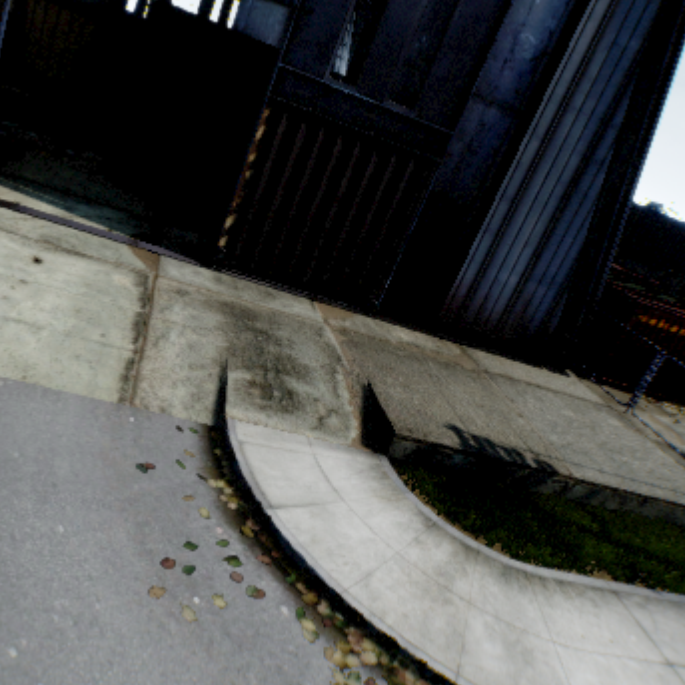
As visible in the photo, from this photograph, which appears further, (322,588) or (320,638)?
(322,588)

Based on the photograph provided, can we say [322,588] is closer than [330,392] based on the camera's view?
Yes

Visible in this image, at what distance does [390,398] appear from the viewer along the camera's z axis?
12779 millimetres

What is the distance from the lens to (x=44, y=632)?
6120mm

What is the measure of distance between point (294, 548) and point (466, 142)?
11356 mm

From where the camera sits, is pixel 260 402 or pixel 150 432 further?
pixel 260 402

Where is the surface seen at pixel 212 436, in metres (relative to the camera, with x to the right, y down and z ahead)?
(-2.14, 1.51, 10.30)

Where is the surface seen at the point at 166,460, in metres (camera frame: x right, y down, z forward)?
(-2.60, 1.71, 9.27)

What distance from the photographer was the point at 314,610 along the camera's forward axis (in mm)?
7892

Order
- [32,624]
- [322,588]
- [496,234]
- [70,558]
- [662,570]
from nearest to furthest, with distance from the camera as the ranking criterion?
1. [32,624]
2. [70,558]
3. [322,588]
4. [662,570]
5. [496,234]

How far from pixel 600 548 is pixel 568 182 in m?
9.55

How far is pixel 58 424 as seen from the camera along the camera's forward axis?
8.97m

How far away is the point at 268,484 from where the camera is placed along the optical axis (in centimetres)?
943

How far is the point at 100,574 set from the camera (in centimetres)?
700

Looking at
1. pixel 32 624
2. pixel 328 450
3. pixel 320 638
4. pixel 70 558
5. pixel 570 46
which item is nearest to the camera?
pixel 32 624

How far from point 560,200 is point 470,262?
282 cm

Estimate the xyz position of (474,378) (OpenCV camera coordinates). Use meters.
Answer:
(3.14, 0.85, 15.94)

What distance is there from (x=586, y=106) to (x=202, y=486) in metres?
13.4

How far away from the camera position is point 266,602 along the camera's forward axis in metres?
7.68

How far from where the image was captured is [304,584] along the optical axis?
8.17 m

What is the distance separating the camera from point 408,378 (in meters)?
14.2

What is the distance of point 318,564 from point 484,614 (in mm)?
2355

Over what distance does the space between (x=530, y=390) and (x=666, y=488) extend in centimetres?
374
